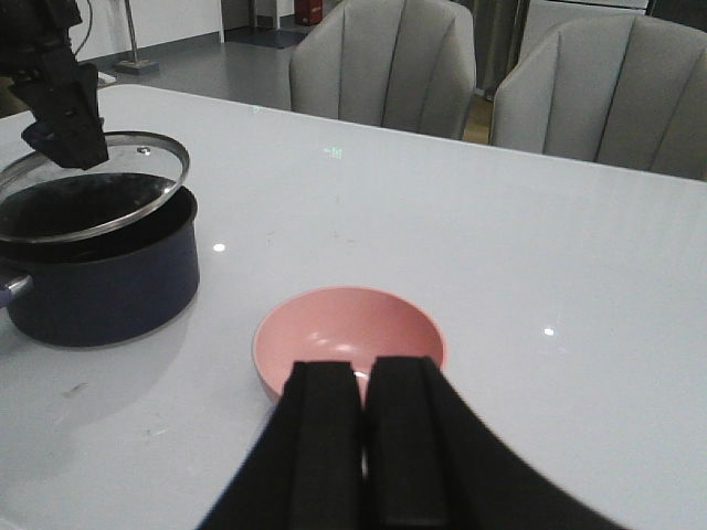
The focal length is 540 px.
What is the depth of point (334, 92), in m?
1.414
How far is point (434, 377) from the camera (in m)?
0.103
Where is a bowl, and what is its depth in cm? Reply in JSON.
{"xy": [355, 325], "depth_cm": 44.0}
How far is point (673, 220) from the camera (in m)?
0.690
